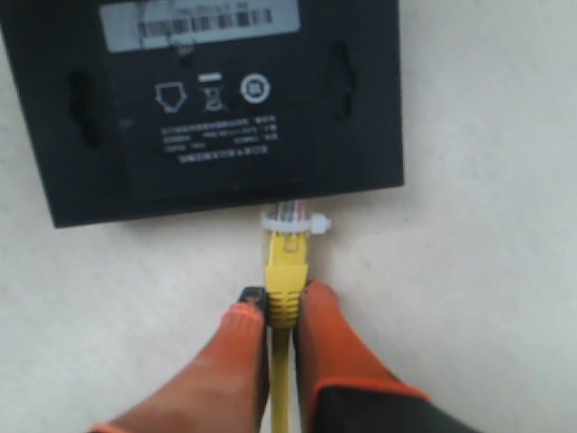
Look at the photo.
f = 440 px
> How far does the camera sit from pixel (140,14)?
~9.0 centimeters
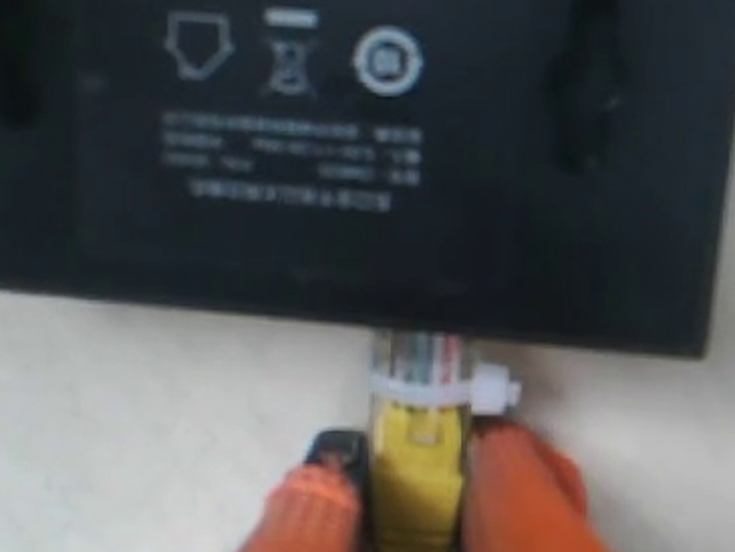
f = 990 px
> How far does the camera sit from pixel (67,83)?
~9.7 centimeters
